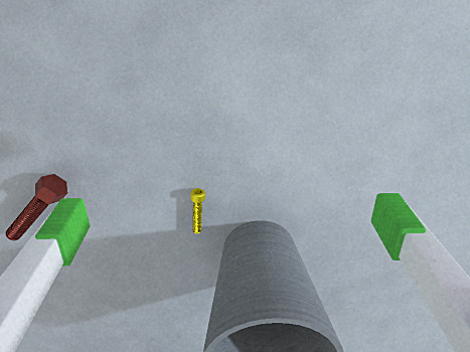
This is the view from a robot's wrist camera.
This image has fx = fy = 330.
### Alignment to the cup, two components please: lateral and vertical. [millimetres]
right by 18 millimetres, down by 70 millimetres

### How much do the fingers need to go left or right to get in line with the bolt at (x=44, y=196)? [millimetres]
left by 108 millimetres

### Would the hand remain short of the bolt at (x=197, y=208) following a 150 millimetres forward move along its axis?
no

### How far apart are the fingertips and the surface at (x=291, y=320)? [millimetres]
75 millimetres

### left or right of the jaws: the bolt at (x=197, y=208)
left

### Need depth of the cup from the camera. [millimetres]
162 millimetres

